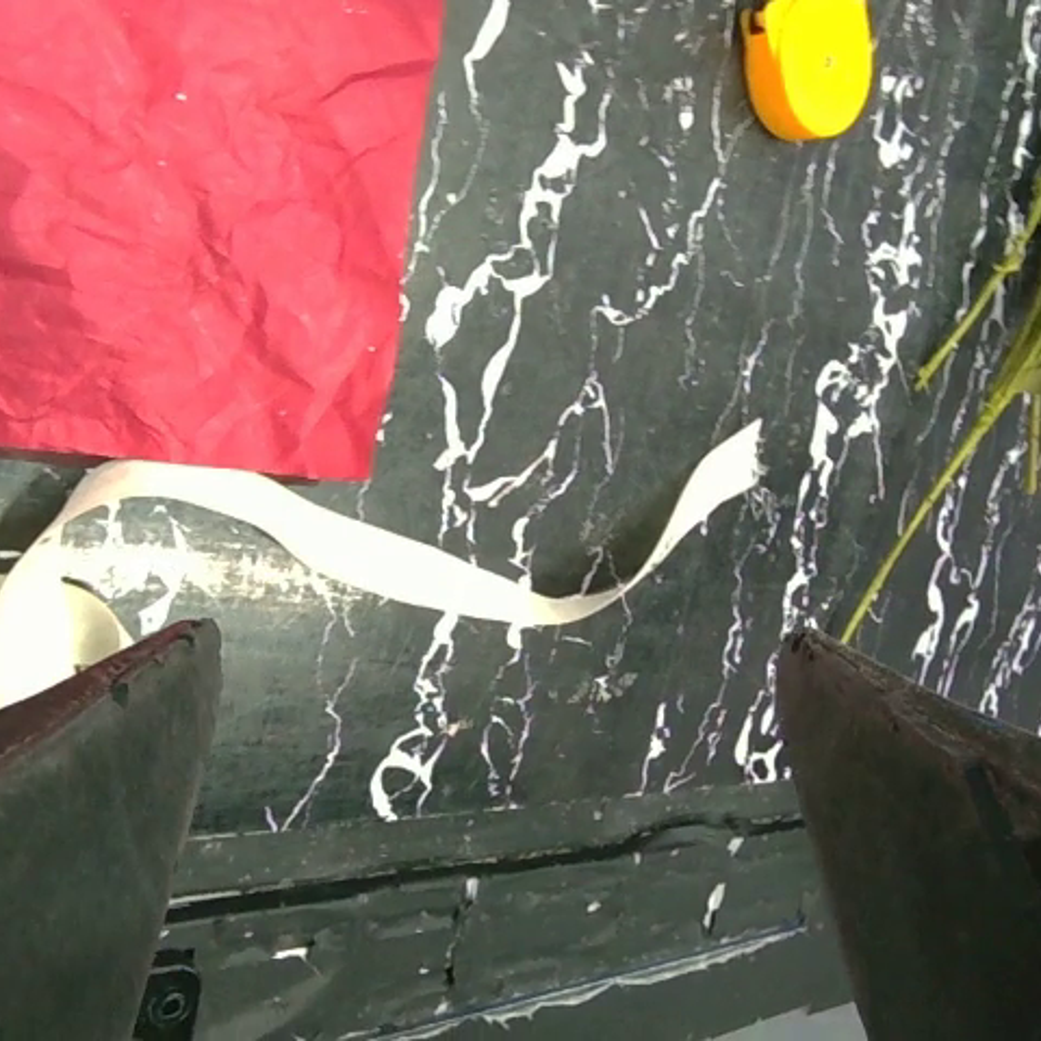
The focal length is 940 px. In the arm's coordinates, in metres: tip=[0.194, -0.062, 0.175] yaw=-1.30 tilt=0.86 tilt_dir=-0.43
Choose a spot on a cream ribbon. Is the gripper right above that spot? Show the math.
Cream ribbon: at (16, 619)
Where the gripper would land: (182, 481)
Error right in the image: about -0.049 m
Error up in the image: about -0.030 m
Image right, in the arm's axes = (cos(yaw), sin(yaw)) = (cos(-1.30), sin(-1.30)) = (0.267, -0.964)
Image up, in the arm's axes = (-sin(yaw), cos(yaw)) = (0.964, 0.267)
Move = error right * image right + error up * image up = -0.049 * (0.267, -0.964) + (-0.030) * (0.964, 0.267) = (-0.042, 0.039) m
Target = tip + move = (0.194, -0.062) + (-0.042, 0.039) = (0.152, -0.023) m
Length of the move = sqrt((-0.042)^2 + 0.039^2) = 0.057 m
Lined up (within 0.02 m)? 0.057 >= 0.02, so no
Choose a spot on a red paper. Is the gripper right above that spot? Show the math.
Red paper: at (87, 183)
Where the gripper would land: (182, 481)
Error right in the image: about -0.016 m
Error up in the image: about 0.080 m
Image right, in the arm's axes = (cos(yaw), sin(yaw)) = (cos(-1.30), sin(-1.30)) = (0.267, -0.964)
Image up, in the arm's axes = (-sin(yaw), cos(yaw)) = (0.964, 0.267)
Move = error right * image right + error up * image up = -0.016 * (0.267, -0.964) + 0.080 * (0.964, 0.267) = (0.073, 0.037) m
Target = tip + move = (0.194, -0.062) + (0.073, 0.037) = (0.267, -0.025) m
Length of the move = sqrt(0.073^2 + 0.037^2) = 0.082 m
Lined up (within 0.02 m)? 0.082 >= 0.02, so no
